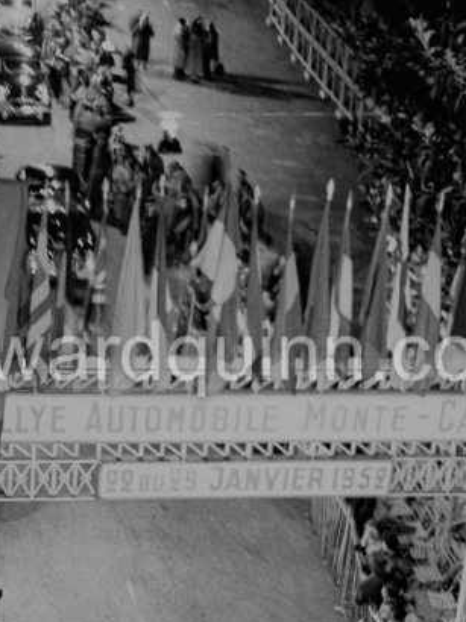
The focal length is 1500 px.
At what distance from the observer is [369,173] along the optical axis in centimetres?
2631

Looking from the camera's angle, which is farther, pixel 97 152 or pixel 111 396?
pixel 97 152

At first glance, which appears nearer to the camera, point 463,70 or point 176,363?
point 176,363

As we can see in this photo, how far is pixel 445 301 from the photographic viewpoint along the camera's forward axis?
2265 centimetres

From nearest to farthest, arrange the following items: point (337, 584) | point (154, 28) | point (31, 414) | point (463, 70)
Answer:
point (31, 414), point (337, 584), point (463, 70), point (154, 28)

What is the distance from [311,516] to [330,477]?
6.36 metres

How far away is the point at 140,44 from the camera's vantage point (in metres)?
34.1

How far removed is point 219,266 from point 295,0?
24.2m

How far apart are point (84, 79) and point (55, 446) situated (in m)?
18.2

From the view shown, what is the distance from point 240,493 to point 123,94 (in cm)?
2024

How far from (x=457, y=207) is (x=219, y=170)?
708 cm

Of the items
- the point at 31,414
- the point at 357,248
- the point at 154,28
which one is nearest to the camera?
the point at 31,414

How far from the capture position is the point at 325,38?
115 feet

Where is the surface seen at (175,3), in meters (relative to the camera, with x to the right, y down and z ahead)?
(-1.49, -7.93, 38.85)

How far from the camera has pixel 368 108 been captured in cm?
3103

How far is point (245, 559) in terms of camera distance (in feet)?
62.8

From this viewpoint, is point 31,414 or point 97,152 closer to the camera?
point 31,414

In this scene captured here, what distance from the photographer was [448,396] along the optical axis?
13.8 meters

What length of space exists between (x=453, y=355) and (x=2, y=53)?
63.3 feet

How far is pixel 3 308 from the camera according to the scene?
12.9m

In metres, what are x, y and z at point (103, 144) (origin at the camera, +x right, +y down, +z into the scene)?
(-2.22, -2.86, 25.80)

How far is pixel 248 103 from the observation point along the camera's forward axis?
110ft

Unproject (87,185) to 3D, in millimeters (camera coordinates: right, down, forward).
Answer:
(-2576, -2213, 26451)
